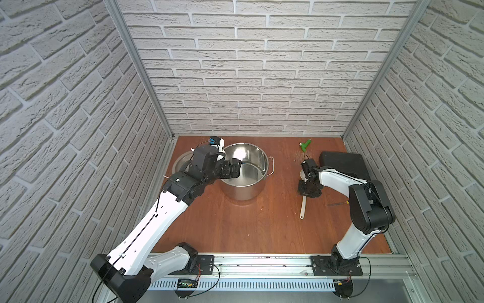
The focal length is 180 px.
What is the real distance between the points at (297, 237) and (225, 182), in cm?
41.1
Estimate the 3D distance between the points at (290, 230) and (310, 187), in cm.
23.0
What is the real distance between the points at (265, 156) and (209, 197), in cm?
36.0
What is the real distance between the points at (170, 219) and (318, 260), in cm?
64.4
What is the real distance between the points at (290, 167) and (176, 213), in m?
0.749
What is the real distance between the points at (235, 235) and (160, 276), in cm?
36.1
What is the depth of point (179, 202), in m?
0.445
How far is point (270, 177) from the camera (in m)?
1.026
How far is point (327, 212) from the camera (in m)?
0.906
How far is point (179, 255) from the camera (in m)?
0.605
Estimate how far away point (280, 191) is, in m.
0.978
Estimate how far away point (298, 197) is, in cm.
95.7
